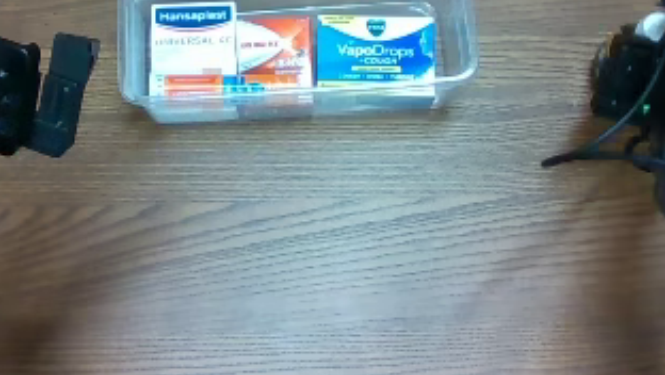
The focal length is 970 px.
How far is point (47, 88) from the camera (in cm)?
52.7
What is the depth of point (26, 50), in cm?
49.9
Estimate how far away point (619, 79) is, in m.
0.788
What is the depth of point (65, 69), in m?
0.528
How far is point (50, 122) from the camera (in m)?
0.534
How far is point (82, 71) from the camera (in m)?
0.526
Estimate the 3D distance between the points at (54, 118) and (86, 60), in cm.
3.8
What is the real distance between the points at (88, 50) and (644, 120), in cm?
44.9
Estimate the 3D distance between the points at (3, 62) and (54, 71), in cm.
3.2
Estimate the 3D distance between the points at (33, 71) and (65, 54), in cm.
2.4
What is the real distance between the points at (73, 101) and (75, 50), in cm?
2.8
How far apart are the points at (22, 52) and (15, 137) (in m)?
0.049
